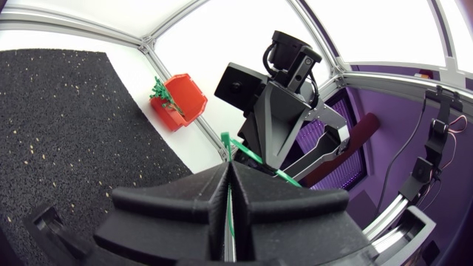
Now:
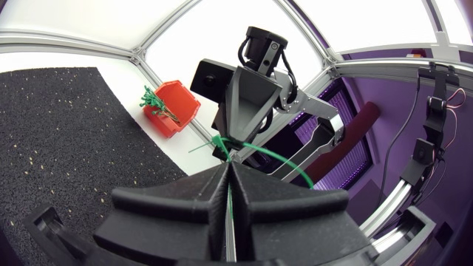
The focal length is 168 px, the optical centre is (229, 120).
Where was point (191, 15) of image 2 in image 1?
[205, 9]
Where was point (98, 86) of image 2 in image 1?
[107, 72]
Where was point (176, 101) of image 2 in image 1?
[183, 94]
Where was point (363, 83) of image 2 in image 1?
[366, 94]
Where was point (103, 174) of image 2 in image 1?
[108, 167]
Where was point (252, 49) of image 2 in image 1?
[277, 54]
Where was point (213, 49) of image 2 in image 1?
[225, 45]
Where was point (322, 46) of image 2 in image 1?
[332, 54]
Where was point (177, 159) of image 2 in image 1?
[180, 154]
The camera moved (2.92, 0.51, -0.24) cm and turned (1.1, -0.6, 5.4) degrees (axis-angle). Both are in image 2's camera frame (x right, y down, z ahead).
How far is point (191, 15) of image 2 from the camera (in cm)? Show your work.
In image 1: (205, 9)
Lens distortion: too large to triangulate
Depth: about 68.8 cm
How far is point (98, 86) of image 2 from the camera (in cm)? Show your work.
In image 1: (107, 72)
Lens distortion: too large to triangulate
Depth: about 34.0 cm
